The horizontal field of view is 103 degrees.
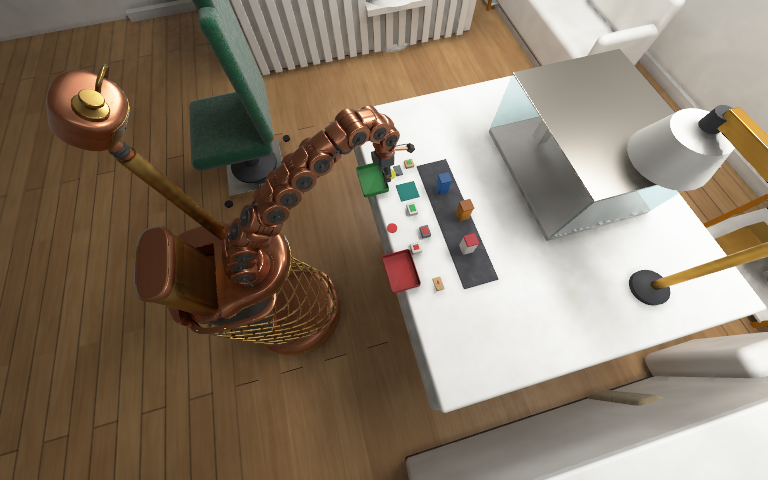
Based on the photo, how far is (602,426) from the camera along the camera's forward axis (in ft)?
4.292

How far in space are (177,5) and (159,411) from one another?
3929mm

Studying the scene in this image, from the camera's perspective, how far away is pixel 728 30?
2291 millimetres

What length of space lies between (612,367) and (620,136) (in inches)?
59.96

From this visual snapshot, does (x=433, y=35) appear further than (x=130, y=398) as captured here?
Yes

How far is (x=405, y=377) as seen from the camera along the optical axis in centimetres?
190.0

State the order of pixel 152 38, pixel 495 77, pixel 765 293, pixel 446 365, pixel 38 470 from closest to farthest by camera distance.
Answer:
pixel 446 365
pixel 38 470
pixel 765 293
pixel 495 77
pixel 152 38

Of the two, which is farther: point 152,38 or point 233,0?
point 152,38

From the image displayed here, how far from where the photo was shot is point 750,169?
7.703 ft

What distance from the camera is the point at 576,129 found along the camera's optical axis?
3.640 feet

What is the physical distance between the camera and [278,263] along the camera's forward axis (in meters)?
1.247

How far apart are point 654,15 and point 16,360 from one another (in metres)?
4.928

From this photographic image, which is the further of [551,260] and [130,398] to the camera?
[130,398]

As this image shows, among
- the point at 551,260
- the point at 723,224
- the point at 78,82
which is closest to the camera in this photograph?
the point at 78,82

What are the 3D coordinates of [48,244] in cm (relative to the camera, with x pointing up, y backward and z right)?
(-3.4, -230.0, -251.5)

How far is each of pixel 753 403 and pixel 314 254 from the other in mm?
2175

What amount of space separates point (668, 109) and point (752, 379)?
122.7 cm

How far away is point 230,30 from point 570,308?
78.68 inches

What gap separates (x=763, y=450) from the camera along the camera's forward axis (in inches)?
38.46

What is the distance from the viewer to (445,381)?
3.605 ft

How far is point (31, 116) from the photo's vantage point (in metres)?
2.810

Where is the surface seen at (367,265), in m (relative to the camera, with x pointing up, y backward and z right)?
(-0.182, -2.189, -0.118)

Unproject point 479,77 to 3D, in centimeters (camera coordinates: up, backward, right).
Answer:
(153.5, -289.9, 90.2)
